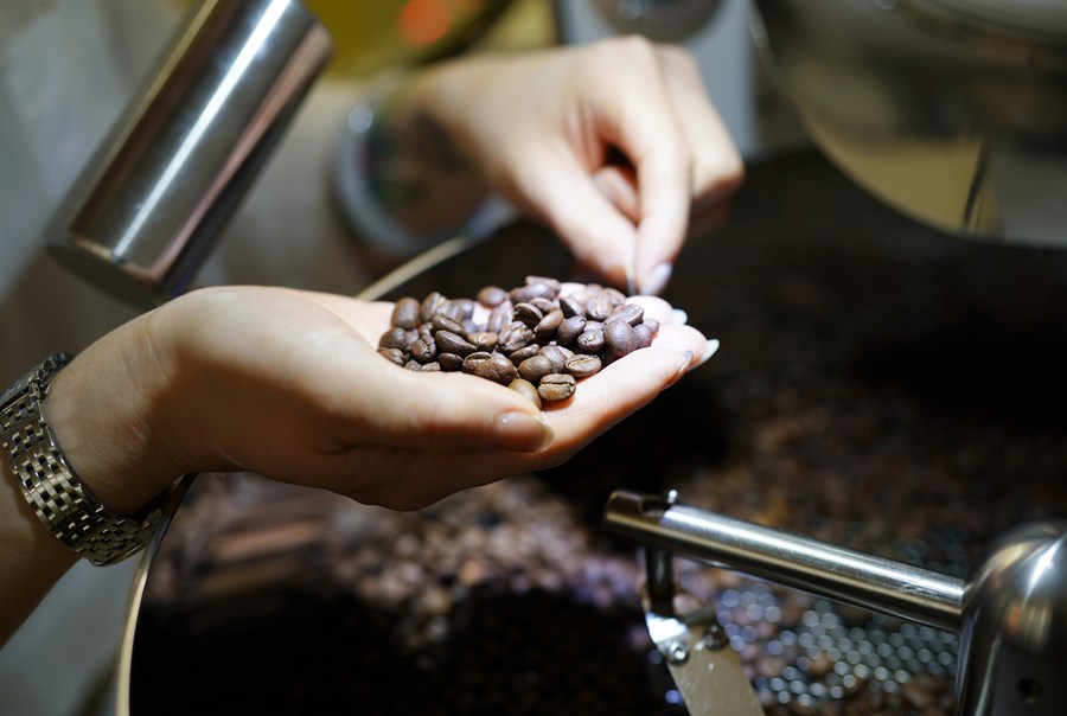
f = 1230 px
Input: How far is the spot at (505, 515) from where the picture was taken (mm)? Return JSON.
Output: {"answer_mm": 443}
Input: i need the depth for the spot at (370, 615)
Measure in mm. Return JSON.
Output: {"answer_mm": 402}
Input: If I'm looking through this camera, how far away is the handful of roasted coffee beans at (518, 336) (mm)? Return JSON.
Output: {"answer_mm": 351}
